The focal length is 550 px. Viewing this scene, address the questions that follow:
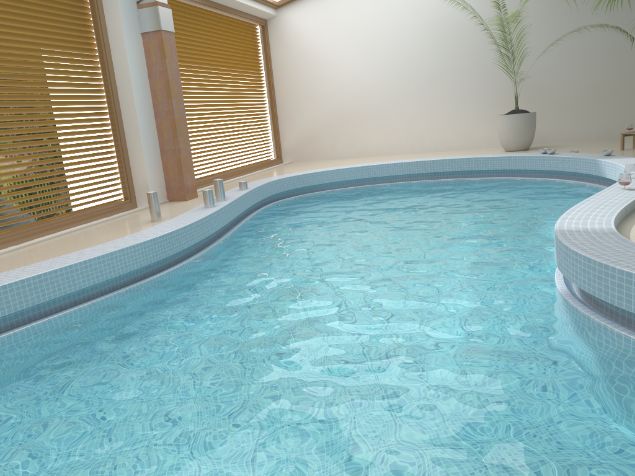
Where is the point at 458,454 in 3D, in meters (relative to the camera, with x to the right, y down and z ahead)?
(0.49, 0.76, 1.93)

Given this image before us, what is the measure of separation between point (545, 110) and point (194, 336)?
30.1ft

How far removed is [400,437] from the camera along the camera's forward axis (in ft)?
6.76

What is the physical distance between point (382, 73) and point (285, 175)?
12.6 ft

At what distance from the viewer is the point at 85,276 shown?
408cm

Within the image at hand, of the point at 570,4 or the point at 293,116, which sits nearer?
the point at 570,4

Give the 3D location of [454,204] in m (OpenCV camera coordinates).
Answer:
(1.66, -0.41, 6.67)

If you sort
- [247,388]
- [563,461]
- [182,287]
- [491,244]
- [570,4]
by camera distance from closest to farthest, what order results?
1. [563,461]
2. [247,388]
3. [182,287]
4. [491,244]
5. [570,4]

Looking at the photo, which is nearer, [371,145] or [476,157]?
[476,157]

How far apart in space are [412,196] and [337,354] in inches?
196

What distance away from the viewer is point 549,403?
86.1 inches

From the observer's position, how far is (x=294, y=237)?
5.69 metres

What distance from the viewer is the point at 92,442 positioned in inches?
88.2

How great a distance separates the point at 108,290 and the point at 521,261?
320 cm

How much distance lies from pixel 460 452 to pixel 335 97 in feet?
33.6

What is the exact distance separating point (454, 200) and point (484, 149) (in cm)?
414

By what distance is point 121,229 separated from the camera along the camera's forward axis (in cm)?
572

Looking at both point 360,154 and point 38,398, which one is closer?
point 38,398

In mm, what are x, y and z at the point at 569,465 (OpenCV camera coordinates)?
(831, 751, 1813)

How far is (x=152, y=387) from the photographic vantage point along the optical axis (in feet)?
8.74

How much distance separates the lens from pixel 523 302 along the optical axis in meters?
3.28

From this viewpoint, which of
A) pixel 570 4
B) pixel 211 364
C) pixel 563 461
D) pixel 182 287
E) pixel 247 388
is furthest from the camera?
pixel 570 4

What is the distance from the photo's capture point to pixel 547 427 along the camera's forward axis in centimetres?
203
